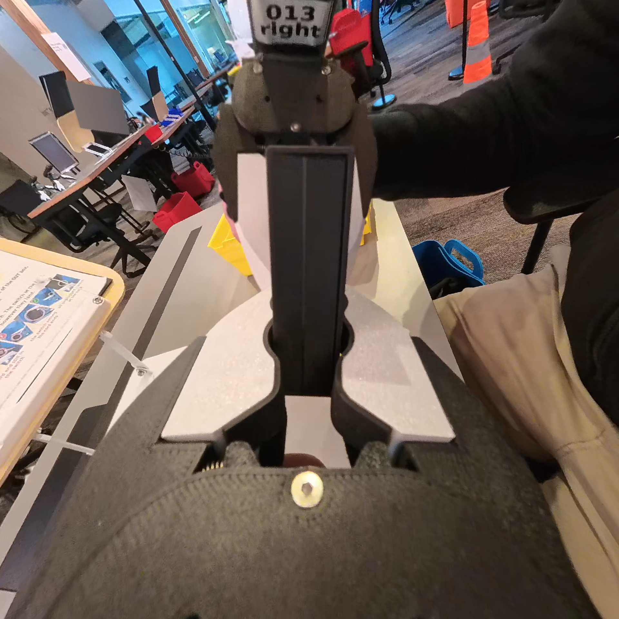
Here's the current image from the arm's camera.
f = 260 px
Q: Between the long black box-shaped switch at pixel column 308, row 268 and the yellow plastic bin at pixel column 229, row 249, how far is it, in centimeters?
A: approx. 44.3cm
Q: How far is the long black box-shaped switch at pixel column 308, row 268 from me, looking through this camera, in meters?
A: approx. 0.080m
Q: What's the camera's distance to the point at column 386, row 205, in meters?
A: approx. 0.511m
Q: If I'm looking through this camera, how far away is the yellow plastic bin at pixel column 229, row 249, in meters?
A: approx. 0.485m
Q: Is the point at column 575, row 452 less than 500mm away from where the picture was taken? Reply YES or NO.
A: YES
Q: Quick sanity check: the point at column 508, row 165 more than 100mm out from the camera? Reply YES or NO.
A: YES
